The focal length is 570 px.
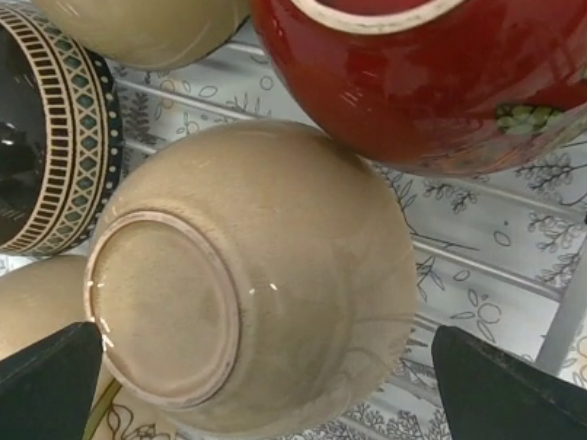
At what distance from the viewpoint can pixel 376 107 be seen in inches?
5.43

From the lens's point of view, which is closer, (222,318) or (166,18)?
(222,318)

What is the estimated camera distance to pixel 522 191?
0.635 ft

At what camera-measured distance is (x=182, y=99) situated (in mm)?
260

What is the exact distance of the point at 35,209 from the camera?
0.222 m

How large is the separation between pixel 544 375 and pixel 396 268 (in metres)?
0.071

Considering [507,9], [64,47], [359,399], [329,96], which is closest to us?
[507,9]

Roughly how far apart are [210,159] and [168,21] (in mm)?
60

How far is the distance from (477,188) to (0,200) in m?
0.182

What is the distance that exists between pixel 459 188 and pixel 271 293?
0.104 metres

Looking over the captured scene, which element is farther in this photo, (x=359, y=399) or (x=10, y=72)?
(x=10, y=72)

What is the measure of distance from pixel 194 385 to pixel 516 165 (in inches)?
4.30

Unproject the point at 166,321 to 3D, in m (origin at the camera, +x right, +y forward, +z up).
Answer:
(-0.036, 0.160, -0.029)

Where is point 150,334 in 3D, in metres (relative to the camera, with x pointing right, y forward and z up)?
(-0.042, 0.163, -0.033)

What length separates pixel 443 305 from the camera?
228 mm

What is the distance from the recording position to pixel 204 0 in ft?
0.621

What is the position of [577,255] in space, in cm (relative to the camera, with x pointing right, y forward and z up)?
(10.0, 20.4, -1.3)

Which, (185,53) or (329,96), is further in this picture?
(185,53)

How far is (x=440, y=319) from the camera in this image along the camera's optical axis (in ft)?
0.751

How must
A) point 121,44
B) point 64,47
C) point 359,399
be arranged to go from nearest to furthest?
1. point 359,399
2. point 121,44
3. point 64,47

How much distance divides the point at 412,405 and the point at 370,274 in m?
0.099

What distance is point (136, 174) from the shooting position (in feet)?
0.546

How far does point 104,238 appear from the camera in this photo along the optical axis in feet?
0.541
